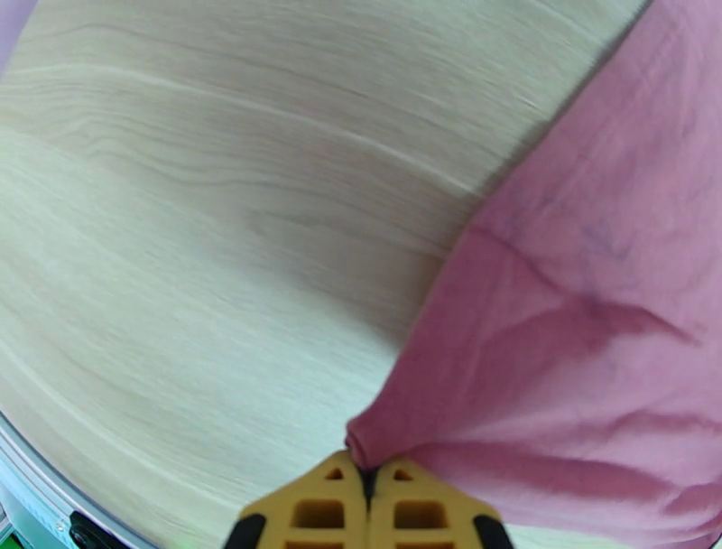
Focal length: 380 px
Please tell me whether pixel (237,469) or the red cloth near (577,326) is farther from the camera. Pixel (237,469) sits farther back.
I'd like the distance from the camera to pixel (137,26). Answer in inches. It's 4.6 in away.
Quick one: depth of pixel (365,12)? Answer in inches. It's 4.5 in away.
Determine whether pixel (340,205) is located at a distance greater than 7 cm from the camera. Yes.
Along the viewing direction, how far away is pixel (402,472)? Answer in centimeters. Pixel (402,472) sits about 7.8 cm away.
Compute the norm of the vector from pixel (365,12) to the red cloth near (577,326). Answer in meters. About 0.148 m.
